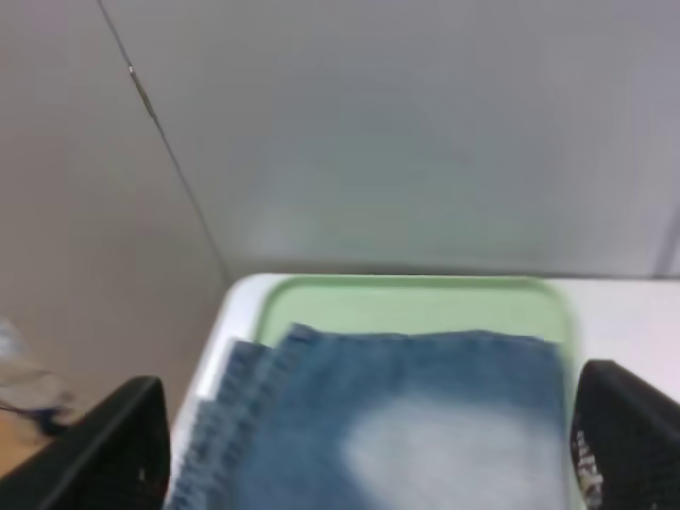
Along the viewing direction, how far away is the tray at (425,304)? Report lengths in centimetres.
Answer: About 56.2 centimetres
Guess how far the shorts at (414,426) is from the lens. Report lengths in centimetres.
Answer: About 45.6 centimetres
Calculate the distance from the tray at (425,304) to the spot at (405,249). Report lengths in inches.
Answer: About 2.1 inches
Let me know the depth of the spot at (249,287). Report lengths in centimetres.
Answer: About 62.3 centimetres
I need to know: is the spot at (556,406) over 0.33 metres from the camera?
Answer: Yes
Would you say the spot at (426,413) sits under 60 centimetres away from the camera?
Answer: Yes
